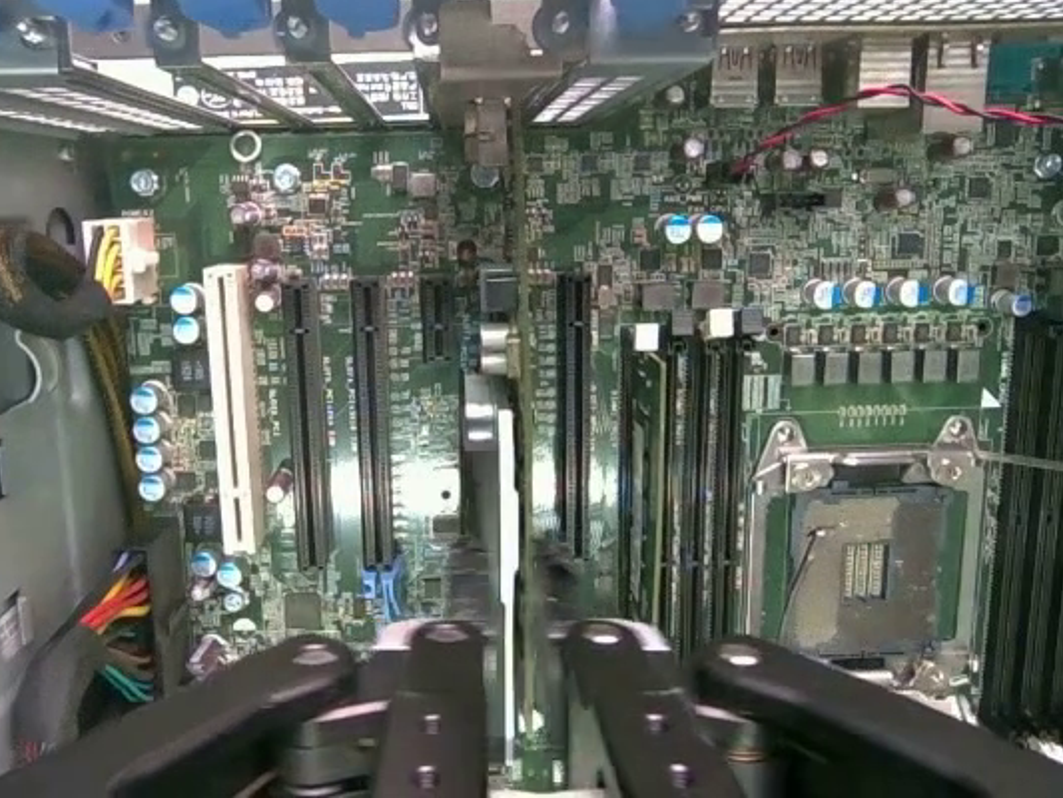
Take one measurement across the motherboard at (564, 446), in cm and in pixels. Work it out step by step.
True size ≈ 26.9 cm
Edges: (146, 478), (1007, 414)
Size in the image = sqrt((1007 - 146)^2 + (478 - 414)^2) = 863 px
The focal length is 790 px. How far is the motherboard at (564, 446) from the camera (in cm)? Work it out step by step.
Distance from the camera = focal length * true size / size in the image = 790 * 26.9 / 863 = 24.6 cm
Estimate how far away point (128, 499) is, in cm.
24.5
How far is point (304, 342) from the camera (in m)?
0.23
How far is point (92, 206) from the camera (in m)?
0.23
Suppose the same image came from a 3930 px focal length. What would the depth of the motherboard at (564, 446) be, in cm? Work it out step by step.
Distance from the camera = focal length * true size / size in the image = 3930 * 26.9 / 863 = 122.5 cm
